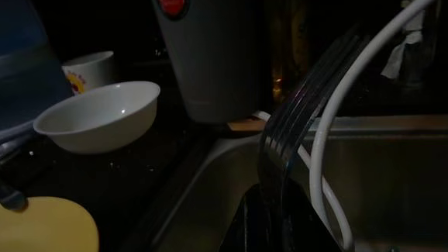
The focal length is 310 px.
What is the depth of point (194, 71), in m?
0.375
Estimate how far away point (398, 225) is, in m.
0.405
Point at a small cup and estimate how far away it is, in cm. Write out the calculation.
Location: (88, 72)
Edge pixels: (68, 79), (114, 64)
Span in pixels = sqrt((114 - 68)**2 + (79 - 64)**2) = 48 px
Physical span ~ 7.4 cm
Distance = focal length * physical span / span in pixels = 310 * 7.4 / 48 = 47.8 cm
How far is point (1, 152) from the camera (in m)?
0.420
